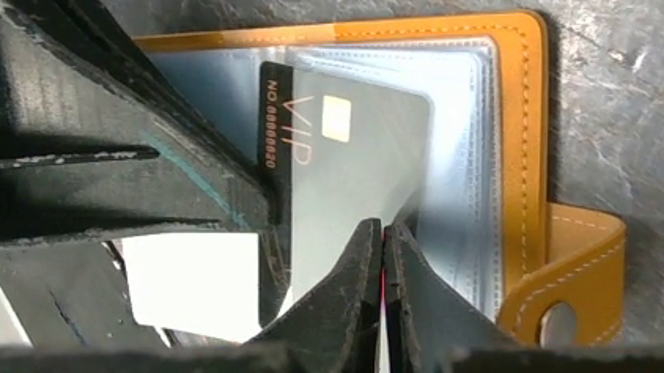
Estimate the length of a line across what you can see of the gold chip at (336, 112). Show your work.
True size ≈ 1.1 cm
Edge pixels: (334, 138), (338, 96)
Apparent size = √((338 - 334)² + (138 - 96)²) = 42 px
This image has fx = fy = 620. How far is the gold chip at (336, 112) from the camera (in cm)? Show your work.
Depth = focal length × true size / apparent size = 620 × 1.1 / 42 = 16.2 cm
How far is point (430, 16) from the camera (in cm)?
14.7
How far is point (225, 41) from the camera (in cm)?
18.1
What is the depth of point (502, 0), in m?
0.14
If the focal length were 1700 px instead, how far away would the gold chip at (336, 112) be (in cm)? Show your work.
Depth = focal length × true size / apparent size = 1700 × 1.1 / 42 = 44.5 cm
